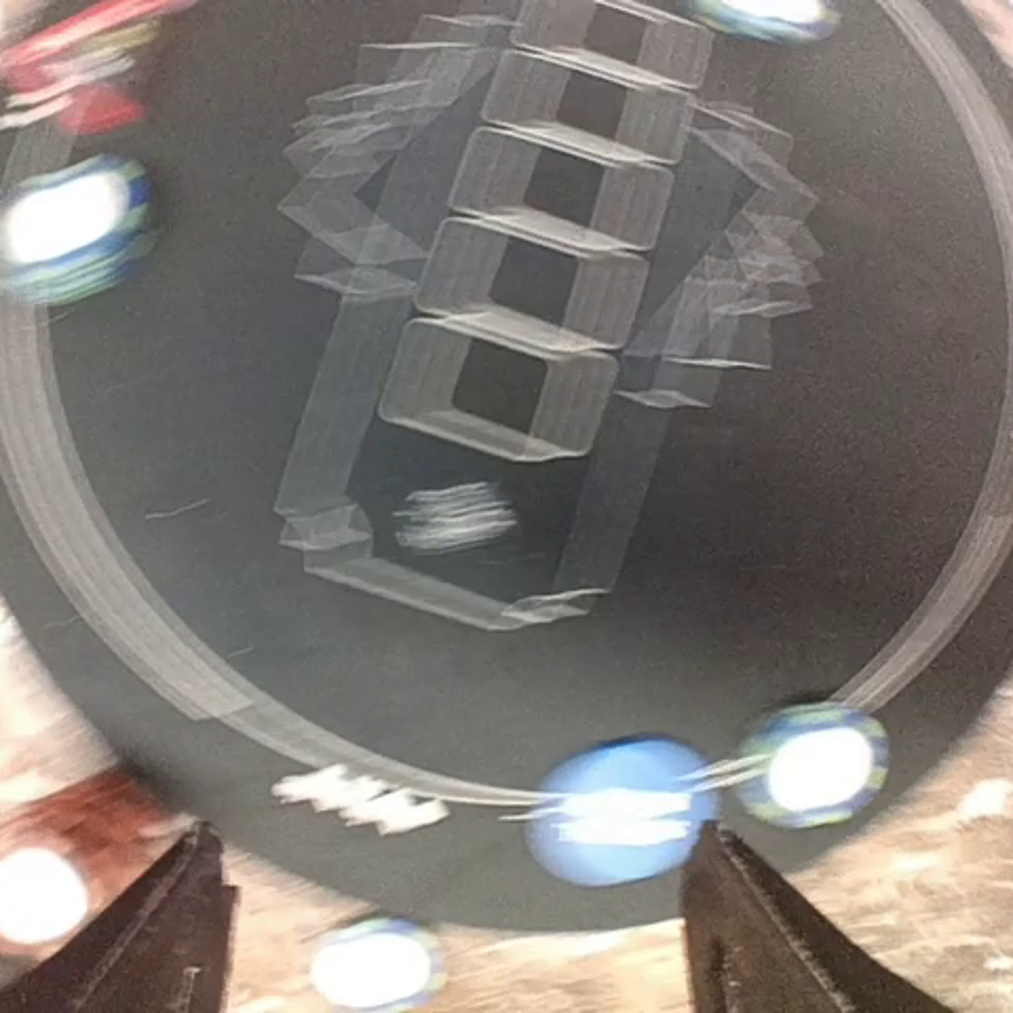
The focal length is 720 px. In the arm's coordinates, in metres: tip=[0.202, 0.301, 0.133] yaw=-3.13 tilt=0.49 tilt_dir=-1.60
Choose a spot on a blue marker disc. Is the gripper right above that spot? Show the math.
Blue marker disc: pixel (623, 822)
Where the gripper would land: (453, 698)
Gap right in the image ~ 0.054 m
Gap up in the image ~ -0.042 m
Image right, in the arm's axes = (cos(yaw), sin(yaw)) = (cos(-3.13), sin(-3.13)) = (-1.000, -0.012)
Image up, in the arm's axes = (-sin(yaw), cos(yaw)) = (0.012, -1.000)
Move = gap right * image right + gap up * image up = 0.054 * (-1.000, -0.012) + (-0.042) * (0.012, -1.000) = (-0.055, 0.041) m
Target = tip + move = (0.202, 0.301) + (-0.055, 0.041) = (0.147, 0.342) m
Distance to move = sqrt((-0.055)**2 + 0.041**2) = 0.069 m
Lined up (within 0.02 m)? 0.069 >= 0.02, so no
